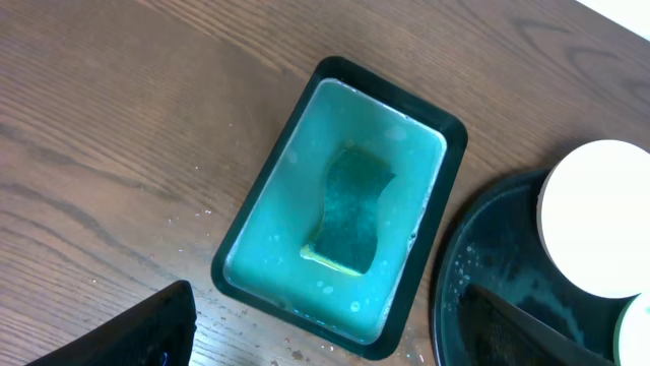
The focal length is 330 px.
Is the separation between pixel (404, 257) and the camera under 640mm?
Yep
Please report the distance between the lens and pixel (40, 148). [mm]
Approx. 316mm
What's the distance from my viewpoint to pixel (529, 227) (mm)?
Approx. 397mm
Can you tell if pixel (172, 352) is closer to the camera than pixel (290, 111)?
Yep
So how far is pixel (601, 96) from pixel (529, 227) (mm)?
Approx. 248mm
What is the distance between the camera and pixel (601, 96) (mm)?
Approx. 474mm
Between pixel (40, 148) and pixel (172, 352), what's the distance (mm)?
Approx. 342mm
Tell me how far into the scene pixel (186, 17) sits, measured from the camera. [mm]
Approx. 376mm
